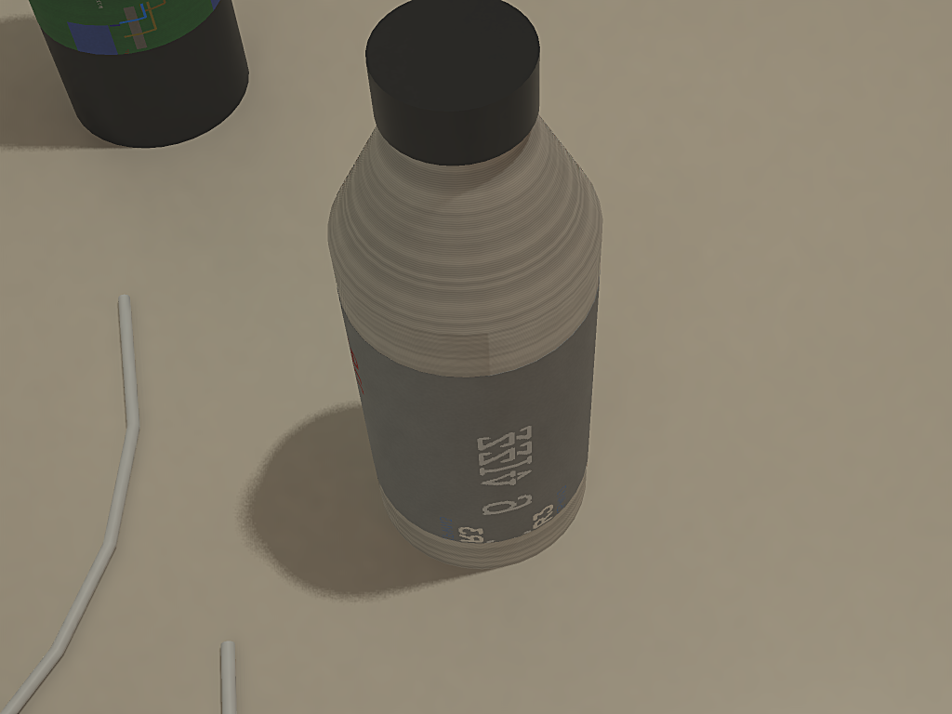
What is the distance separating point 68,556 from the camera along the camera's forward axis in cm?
33.1

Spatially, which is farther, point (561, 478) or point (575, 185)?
point (561, 478)

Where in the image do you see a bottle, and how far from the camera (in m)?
(469, 286), 0.234 m

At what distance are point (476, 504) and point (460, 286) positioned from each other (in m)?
0.077

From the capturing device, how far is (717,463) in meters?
0.339

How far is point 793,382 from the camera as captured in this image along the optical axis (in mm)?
352

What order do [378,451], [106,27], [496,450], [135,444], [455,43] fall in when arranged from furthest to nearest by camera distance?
[106,27] → [135,444] → [378,451] → [496,450] → [455,43]

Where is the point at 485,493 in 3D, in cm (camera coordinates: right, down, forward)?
(0.2, 3.1, 29.1)

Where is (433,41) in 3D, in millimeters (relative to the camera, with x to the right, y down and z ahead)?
(-7, -54, 219)

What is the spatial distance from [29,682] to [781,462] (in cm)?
19.9

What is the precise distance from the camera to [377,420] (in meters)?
0.284

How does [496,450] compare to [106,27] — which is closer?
[496,450]

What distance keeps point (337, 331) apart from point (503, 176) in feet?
0.498

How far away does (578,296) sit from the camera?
24.8cm

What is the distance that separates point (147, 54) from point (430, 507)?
17.5 cm

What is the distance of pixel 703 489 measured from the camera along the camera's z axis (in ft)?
1.097

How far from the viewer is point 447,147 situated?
21.6 cm

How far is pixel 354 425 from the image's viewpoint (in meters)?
0.350
